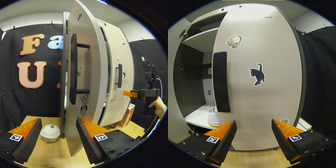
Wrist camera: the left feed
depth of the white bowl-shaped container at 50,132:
311 millimeters
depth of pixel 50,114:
724 millimeters
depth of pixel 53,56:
653 millimeters
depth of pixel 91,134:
81 millimeters
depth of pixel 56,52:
663 millimeters
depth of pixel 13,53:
463 millimeters
